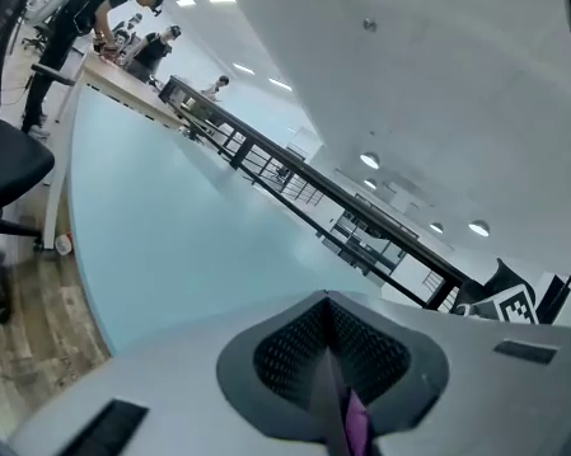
The camera is separated from the point at 164,285 by 9.1 inches.
In the comparison between the point at 490,167 and the point at 445,81, the closer to the camera is the point at 445,81.
From the viewpoint of this photo, the point at 497,112 is 54.8 inches away.
The nearer to the camera, of the point at 312,276 and the point at 218,254, is the point at 218,254.
The 3D distance between the point at 445,81 and the point at 497,112 comes to 38.2 inches.
A straight line from the point at 458,47 to the point at 218,254 would be 127.2 inches long.
The range from the camera to the point at 458,47 is 42.8 inches.
